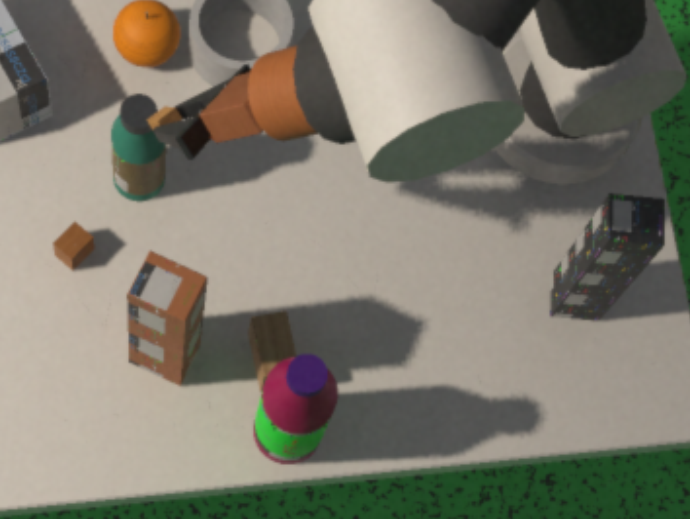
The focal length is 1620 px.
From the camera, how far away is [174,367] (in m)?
1.32

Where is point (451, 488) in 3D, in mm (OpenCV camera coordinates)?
(149, 322, 2283)

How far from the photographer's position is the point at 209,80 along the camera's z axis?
1458 millimetres

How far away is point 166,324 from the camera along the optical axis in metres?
1.23

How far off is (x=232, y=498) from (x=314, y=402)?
3.457 ft

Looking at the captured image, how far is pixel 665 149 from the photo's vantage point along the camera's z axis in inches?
98.60

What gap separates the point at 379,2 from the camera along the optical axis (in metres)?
1.03

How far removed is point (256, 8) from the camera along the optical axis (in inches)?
58.47

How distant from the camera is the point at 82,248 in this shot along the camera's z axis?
136.8cm

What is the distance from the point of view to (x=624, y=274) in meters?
1.32

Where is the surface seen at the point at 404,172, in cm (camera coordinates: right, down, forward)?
(3.9, -5.7, 108.0)

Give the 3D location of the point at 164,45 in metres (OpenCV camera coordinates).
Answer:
(-0.158, -0.187, 1.425)

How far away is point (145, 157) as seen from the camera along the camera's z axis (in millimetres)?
1330
